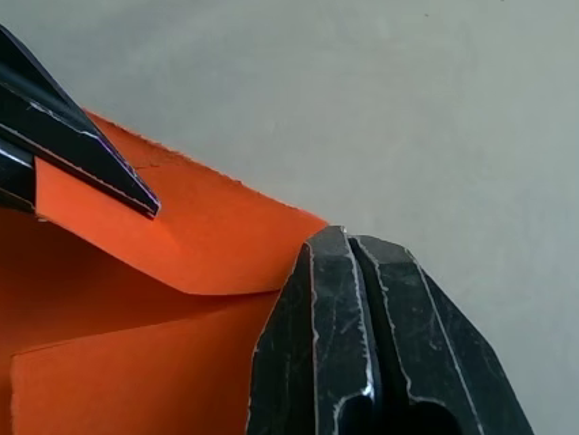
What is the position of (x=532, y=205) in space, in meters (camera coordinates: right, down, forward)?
(0.056, -0.003, 0.119)

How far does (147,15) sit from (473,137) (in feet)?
0.317

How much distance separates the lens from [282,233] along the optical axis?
0.110 meters

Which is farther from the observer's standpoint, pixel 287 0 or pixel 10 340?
pixel 287 0

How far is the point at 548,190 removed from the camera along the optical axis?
122 millimetres

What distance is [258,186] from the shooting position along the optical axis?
12.1 cm

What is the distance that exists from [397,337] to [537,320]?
0.179ft

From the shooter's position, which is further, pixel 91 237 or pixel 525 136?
pixel 525 136

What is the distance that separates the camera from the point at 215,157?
0.125 m

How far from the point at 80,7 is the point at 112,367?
10.7cm

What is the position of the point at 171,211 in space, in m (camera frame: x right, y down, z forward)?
(-0.024, -0.001, 0.110)

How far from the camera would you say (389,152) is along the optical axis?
126 mm

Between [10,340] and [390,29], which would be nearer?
[10,340]

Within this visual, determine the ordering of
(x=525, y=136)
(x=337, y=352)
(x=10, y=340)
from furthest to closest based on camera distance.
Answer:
(x=525, y=136) → (x=10, y=340) → (x=337, y=352)

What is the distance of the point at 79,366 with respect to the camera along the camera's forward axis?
0.093 m

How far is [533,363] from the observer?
0.100 metres

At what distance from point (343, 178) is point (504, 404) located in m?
0.070

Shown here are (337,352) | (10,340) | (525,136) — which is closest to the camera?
(337,352)

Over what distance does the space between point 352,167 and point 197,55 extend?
2.13 inches

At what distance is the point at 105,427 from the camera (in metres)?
0.088

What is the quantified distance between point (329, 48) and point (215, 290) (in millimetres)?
78

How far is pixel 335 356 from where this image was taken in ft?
0.205

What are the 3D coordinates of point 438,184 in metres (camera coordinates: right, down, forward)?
(0.035, -0.008, 0.122)
